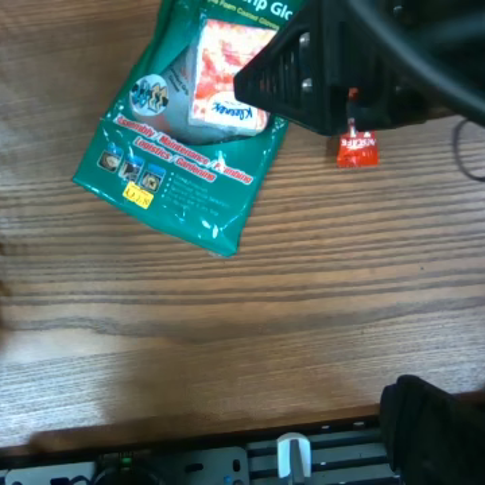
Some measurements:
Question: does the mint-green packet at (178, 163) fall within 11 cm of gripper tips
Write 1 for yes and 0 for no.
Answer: 0

